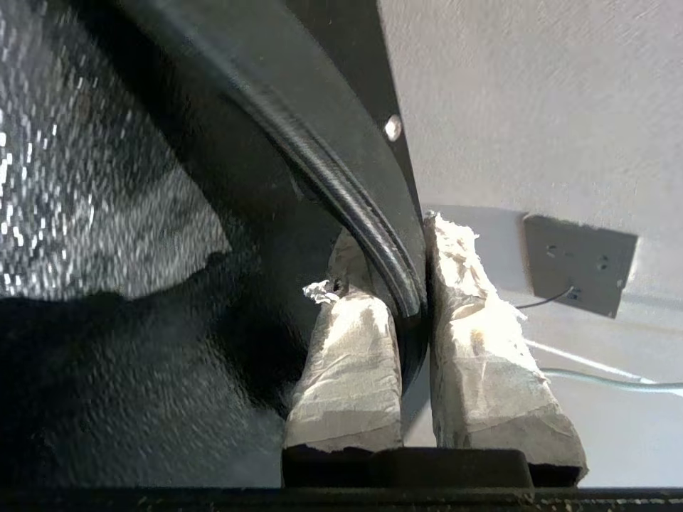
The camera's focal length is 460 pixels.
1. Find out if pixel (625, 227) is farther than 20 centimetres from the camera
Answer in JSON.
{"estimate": true}
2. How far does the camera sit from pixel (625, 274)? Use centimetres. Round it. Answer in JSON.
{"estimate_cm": 40}
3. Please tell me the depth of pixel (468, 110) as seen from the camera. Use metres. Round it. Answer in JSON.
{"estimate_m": 0.31}
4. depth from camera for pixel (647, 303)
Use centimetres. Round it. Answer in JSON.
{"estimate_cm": 42}
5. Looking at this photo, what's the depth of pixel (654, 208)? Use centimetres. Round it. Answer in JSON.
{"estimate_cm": 31}
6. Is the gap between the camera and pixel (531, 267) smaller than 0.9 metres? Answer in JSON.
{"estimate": true}
